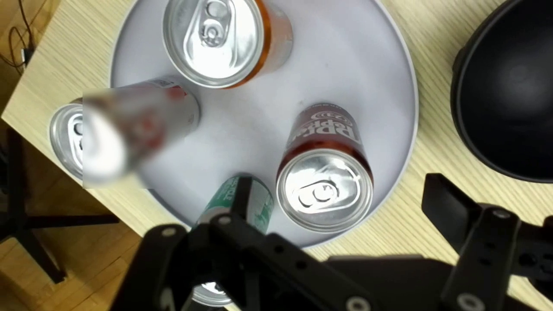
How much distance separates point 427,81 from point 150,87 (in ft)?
0.702

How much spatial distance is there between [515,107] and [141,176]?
0.323 metres

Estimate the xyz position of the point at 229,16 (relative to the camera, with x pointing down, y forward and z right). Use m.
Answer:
(-0.067, 0.155, -0.025)

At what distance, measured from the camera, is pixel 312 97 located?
0.265 meters

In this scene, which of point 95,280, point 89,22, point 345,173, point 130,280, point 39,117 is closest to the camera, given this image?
point 130,280

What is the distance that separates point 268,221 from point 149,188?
12.7cm

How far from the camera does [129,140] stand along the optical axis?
0.637 feet

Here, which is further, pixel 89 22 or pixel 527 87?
pixel 89 22

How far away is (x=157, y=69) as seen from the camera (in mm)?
279

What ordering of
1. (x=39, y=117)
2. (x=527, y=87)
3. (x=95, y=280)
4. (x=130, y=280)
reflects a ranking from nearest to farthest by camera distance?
(x=130, y=280)
(x=527, y=87)
(x=39, y=117)
(x=95, y=280)

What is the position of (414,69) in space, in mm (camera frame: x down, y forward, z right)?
(-65, 247, 105)

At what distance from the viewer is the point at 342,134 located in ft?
0.625

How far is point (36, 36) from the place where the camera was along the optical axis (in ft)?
3.548

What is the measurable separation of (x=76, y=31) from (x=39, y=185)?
1371 mm

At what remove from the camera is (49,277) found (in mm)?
1425

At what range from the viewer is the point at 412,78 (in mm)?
233

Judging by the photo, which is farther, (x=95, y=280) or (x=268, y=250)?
(x=95, y=280)

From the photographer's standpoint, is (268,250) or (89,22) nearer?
(268,250)

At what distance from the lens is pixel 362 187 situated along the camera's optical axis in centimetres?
17.6

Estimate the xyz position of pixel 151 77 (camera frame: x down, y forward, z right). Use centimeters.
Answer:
(-6.7, 28.1, -11.4)

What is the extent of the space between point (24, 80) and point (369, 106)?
0.333m

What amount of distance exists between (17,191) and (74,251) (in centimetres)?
35.9

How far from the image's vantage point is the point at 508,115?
0.766ft
